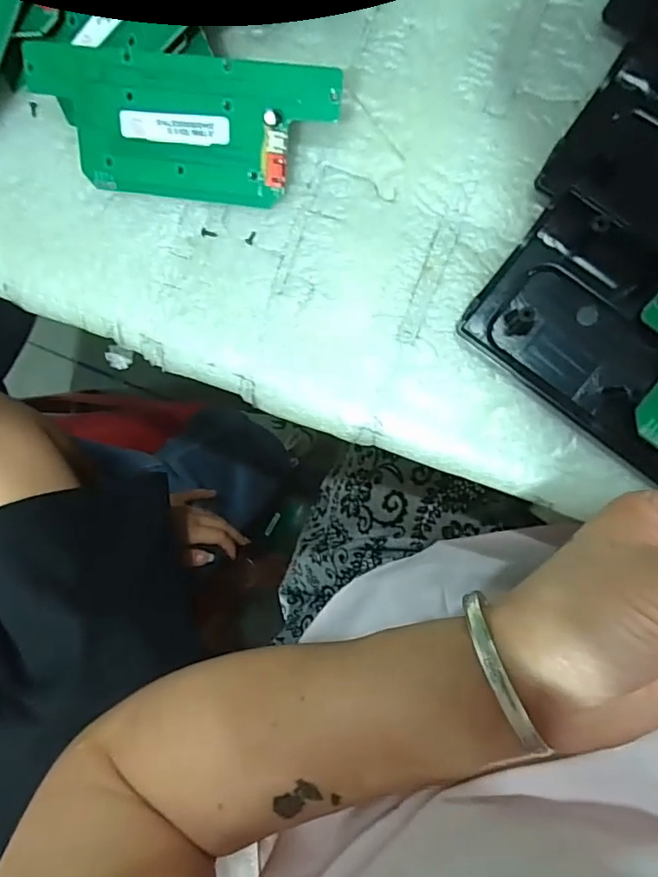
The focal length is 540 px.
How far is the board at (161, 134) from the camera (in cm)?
23.3
